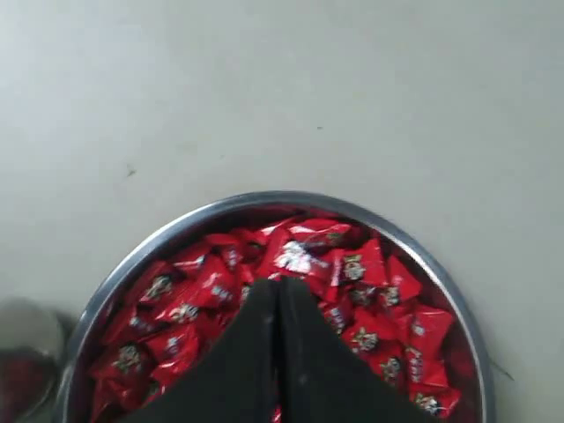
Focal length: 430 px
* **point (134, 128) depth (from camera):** 28.3 centimetres.
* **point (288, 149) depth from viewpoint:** 28.6 centimetres.
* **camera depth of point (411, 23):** 29.7 centimetres.
